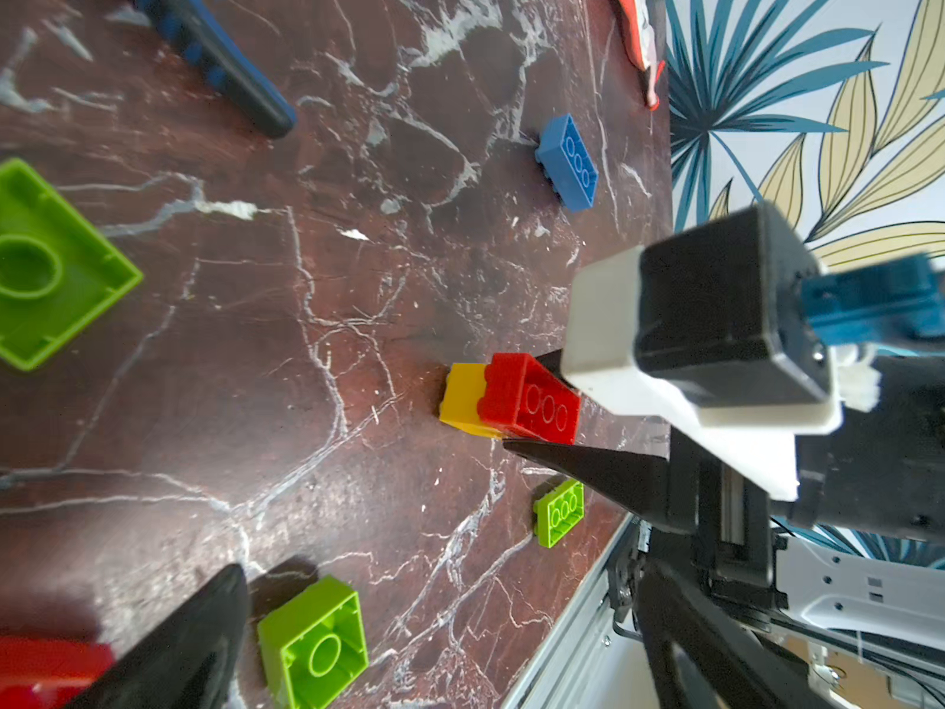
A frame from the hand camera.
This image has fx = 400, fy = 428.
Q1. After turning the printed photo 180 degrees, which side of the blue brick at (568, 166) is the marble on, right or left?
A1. Right

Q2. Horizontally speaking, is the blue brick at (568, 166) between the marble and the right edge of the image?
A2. Yes

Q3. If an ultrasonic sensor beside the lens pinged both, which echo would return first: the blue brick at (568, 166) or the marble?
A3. The marble

